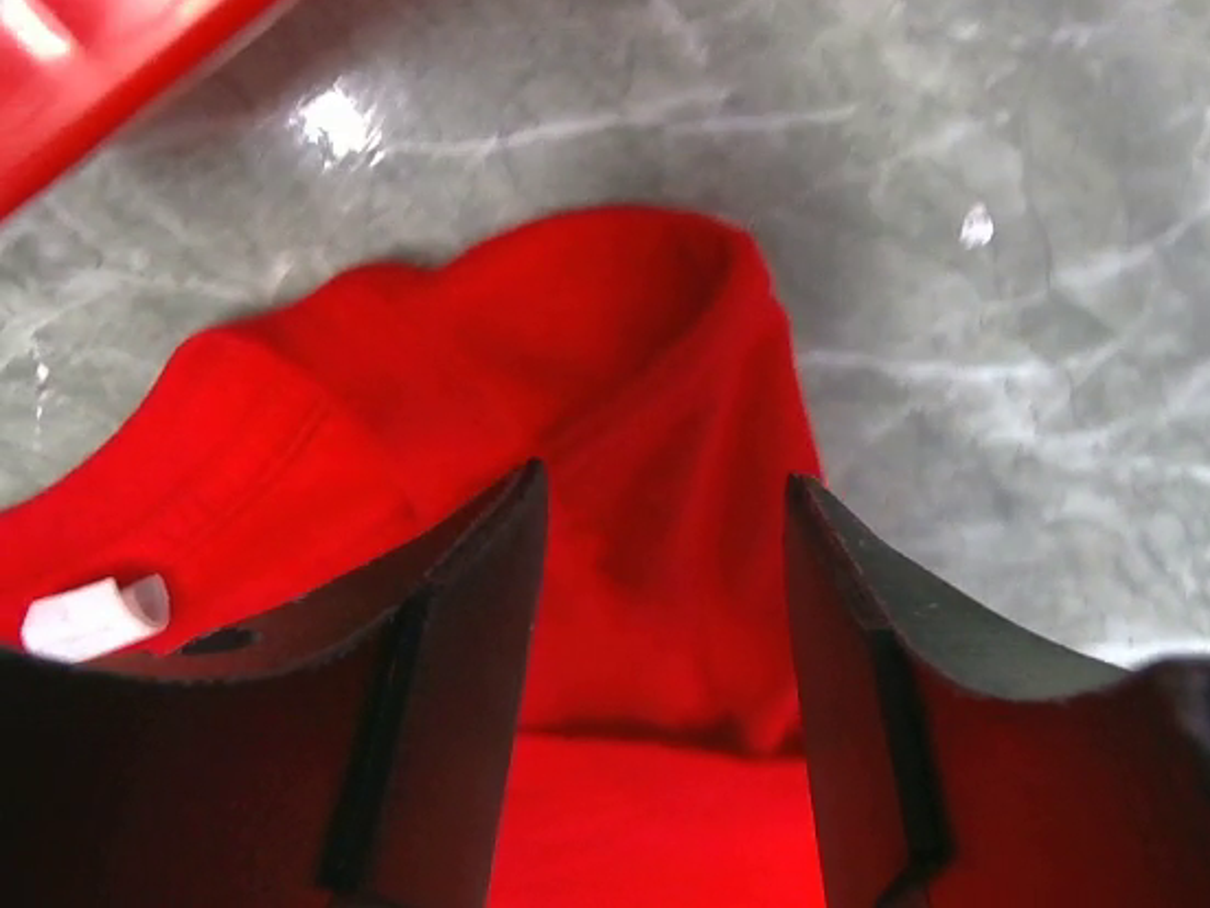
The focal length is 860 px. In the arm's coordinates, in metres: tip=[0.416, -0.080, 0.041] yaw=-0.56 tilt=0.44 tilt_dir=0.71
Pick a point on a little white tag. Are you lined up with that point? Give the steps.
Little white tag: at (80, 623)
Where the gripper would land: (654, 433)
Offset right in the image ≈ -0.116 m
Offset up in the image ≈ -0.036 m
Image right, in the arm's axes = (cos(yaw), sin(yaw)) = (cos(-0.56), sin(-0.56)) = (0.847, -0.531)
Image up, in the arm's axes = (-sin(yaw), cos(yaw)) = (0.531, 0.847)
Move = offset right × image right + offset up × image up = -0.116 × (0.847, -0.531) + (-0.036) × (0.531, 0.847) = (-0.117, 0.031) m
New position = tip + move = (0.416, -0.080) + (-0.117, 0.031) = (0.299, -0.049) m
Length of the move = √((-0.117)² + 0.031²) = 0.121 m
Lined up (within 0.02 m)? 0.121 ≥ 0.02, so no
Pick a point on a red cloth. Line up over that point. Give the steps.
Red cloth: at (610, 343)
Where the gripper would land: (654, 433)
Offset right in the image ≈ -0.007 m
Offset up in the image ≈ 0.019 m
Image right, in the arm's axes = (cos(yaw), sin(yaw)) = (cos(-0.56), sin(-0.56)) = (0.847, -0.531)
Image up, in the arm's axes = (-sin(yaw), cos(yaw)) = (0.531, 0.847)
Move = offset right × image right + offset up × image up = -0.007 × (0.847, -0.531) + 0.019 × (0.531, 0.847) = (0.004, 0.020) m
New position = tip + move = (0.416, -0.080) + (0.004, 0.020) = (0.420, -0.060) m
Length of the move = √(0.004² + 0.020²) = 0.02040 m
Lined up to begin with (within 0.02 m)? 0.02040 ≥ 0.02, so no
